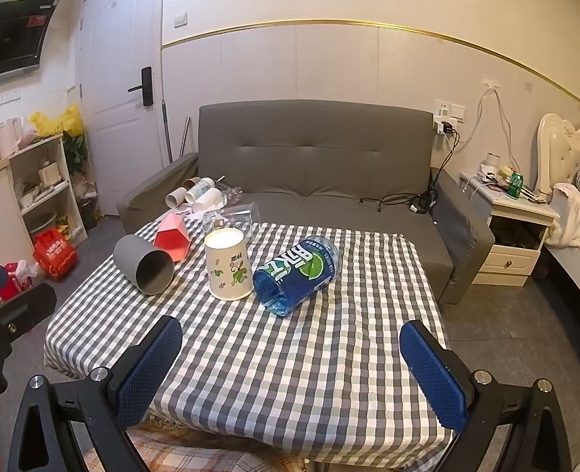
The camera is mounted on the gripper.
- What's the distance to point (468, 300) from the camera position?
- Approximately 97.6 centimetres
- How far does the camera sit from point (169, 250)?
- Approximately 42.2 centimetres
- depth from camera for point (330, 458)
- Approximately 19.5 centimetres
- Does point (120, 236) fall at a range of less than 290 centimetres from the camera? Yes or no?
- Yes
- Depth-wise, point (340, 430) or point (461, 314): which comes first?
- Point (340, 430)
- So how far is point (169, 250) from point (468, 300)?
- Approximately 120.3 centimetres
- Along the viewing direction, how far away is point (247, 46)?
- Approximately 107.8 centimetres
